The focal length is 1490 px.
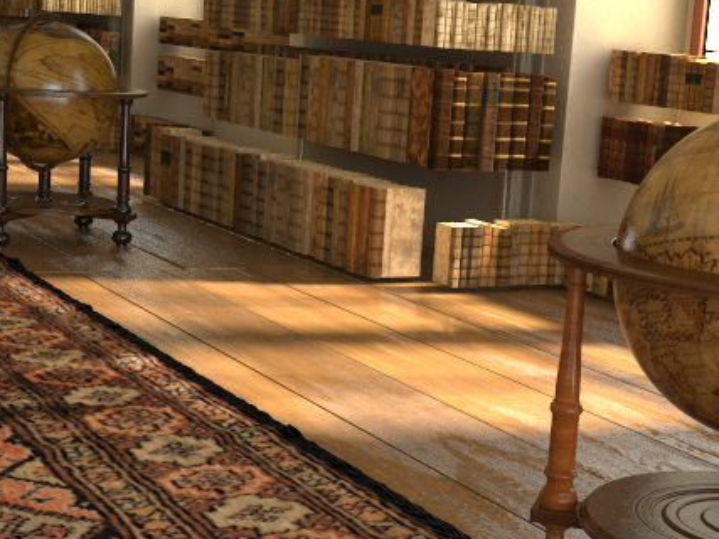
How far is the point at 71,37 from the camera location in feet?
31.2

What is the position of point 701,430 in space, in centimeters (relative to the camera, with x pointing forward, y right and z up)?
(596, 138, -65)

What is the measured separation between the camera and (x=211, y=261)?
9.31 metres

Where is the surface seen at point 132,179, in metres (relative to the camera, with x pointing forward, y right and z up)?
(13.53, -2.03, 0.80)

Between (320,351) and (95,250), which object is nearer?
(320,351)

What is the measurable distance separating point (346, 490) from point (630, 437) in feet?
4.82

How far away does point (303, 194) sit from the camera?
9607mm

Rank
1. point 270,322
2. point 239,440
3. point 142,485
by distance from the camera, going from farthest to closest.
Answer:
point 270,322 > point 239,440 > point 142,485

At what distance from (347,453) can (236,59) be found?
649cm

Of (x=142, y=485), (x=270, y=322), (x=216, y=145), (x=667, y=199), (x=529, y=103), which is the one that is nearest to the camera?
(x=667, y=199)

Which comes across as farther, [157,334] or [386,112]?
[386,112]

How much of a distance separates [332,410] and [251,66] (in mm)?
5660

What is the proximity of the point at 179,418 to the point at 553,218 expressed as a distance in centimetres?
437

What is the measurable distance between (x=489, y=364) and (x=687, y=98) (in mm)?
2599

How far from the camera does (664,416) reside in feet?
20.1

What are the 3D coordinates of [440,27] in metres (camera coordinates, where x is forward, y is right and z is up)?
(8.75, 0.48, 1.41)

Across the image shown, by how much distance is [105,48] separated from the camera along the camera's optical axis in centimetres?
1596

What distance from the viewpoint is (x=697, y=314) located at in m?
3.63

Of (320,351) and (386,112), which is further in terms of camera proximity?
(386,112)

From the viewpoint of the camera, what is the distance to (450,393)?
6349mm

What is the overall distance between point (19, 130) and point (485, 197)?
9.89 feet

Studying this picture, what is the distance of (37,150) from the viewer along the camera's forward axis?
9.53 m

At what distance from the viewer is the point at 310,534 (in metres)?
4.41
